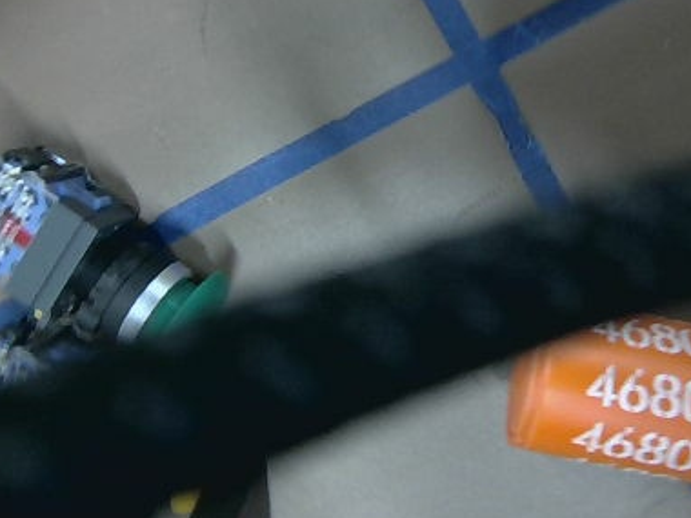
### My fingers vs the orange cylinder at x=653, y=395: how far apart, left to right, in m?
0.042 m to the right

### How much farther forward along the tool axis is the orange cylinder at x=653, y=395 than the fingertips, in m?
0.070 m

